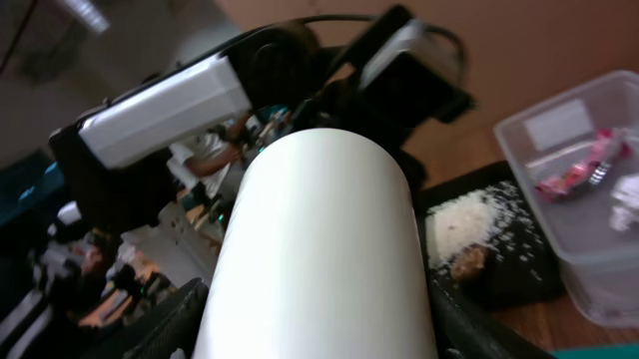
[request] vertical gripper-frame offset to the cup at (324, 229)?
[reply] 25 millimetres up
[request] How much distance separates the camera from the cup at (324, 229)?
[reply] 82 millimetres
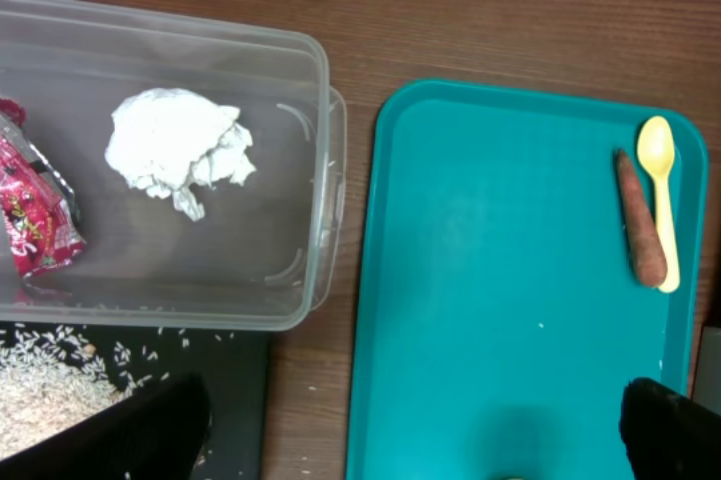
[request] How much distance separates the camera from the yellow spoon?
[reply] 390 millimetres
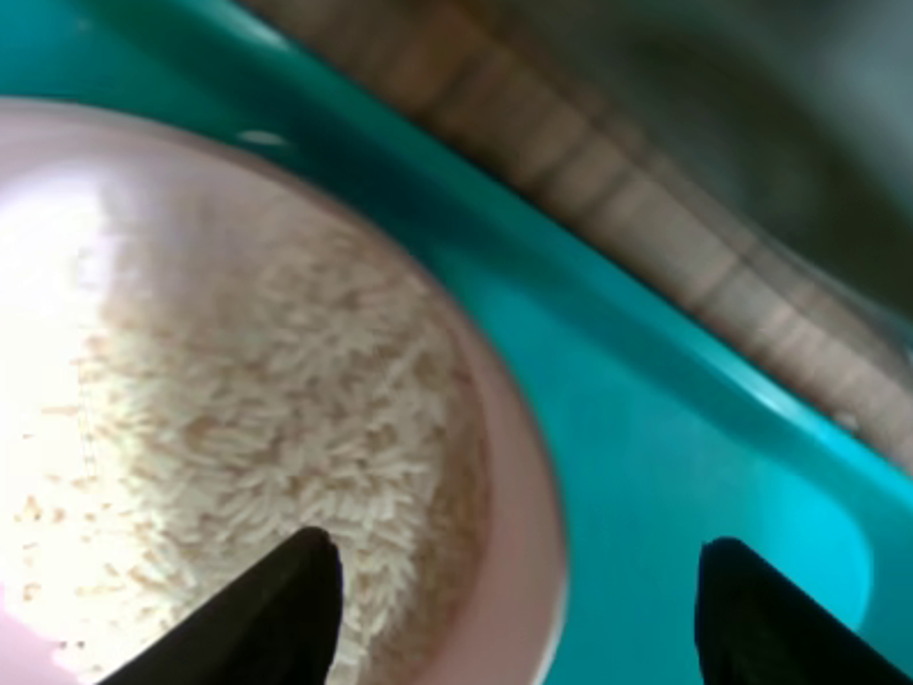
[request] How much distance separates the camera from the teal tray at (704, 465)?
[reply] 151 millimetres
